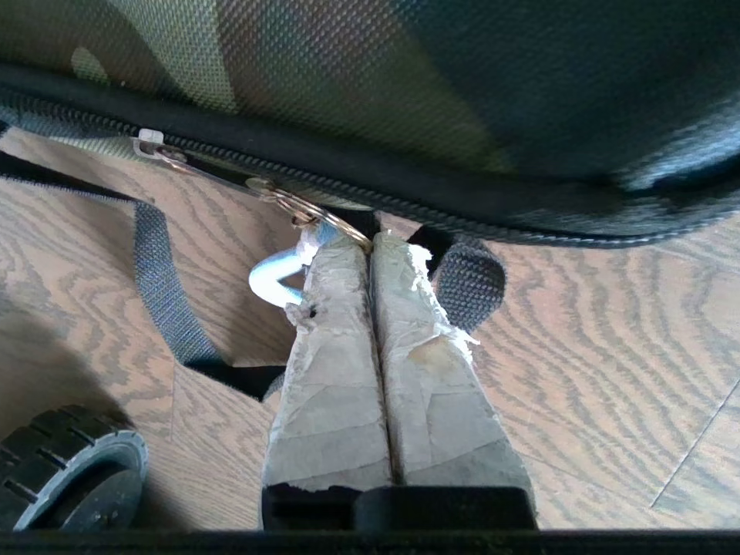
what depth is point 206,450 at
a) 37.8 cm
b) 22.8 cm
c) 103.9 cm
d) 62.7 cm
a
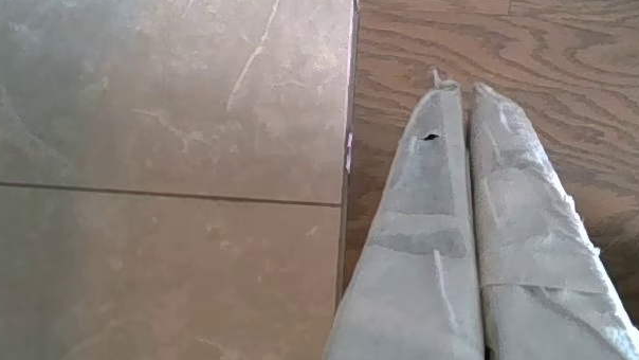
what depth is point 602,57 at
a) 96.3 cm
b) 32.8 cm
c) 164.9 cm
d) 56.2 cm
d
